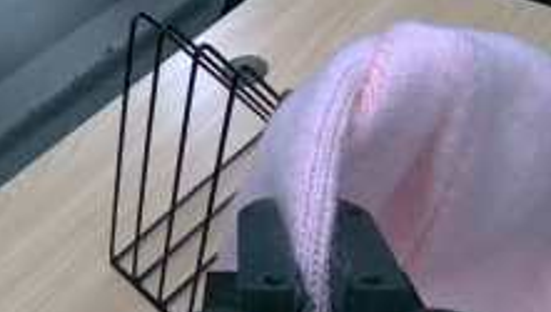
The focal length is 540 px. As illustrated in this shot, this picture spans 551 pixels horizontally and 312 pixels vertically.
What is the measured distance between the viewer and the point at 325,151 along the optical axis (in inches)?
4.10

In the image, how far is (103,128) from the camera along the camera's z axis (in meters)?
0.527

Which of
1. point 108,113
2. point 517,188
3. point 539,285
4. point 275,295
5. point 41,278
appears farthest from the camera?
point 108,113

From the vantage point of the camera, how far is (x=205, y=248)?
420 millimetres

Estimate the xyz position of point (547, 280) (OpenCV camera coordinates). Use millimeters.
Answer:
(96, 45, 193)

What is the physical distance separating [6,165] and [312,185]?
1397mm

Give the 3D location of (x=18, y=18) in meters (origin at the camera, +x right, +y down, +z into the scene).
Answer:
(-0.835, -0.444, 1.752)

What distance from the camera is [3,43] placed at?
1.670m

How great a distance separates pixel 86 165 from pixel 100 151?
0.83 inches

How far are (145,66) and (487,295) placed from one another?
143.9 centimetres

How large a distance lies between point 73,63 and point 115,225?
1284 mm

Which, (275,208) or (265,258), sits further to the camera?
(275,208)

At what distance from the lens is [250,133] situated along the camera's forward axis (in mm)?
501

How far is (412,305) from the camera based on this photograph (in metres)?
0.078

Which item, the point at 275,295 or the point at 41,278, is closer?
the point at 275,295

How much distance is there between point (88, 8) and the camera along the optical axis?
5.721ft

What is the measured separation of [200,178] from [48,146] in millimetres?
1020

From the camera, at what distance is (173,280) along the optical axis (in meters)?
0.406

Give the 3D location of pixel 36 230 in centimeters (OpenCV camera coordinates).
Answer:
(-20.7, 6.5, 45.1)

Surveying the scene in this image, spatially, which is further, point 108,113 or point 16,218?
point 108,113

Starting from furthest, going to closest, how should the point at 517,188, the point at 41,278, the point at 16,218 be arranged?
the point at 16,218 > the point at 41,278 > the point at 517,188

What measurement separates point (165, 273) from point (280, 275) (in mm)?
329

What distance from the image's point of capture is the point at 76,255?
16.92 inches
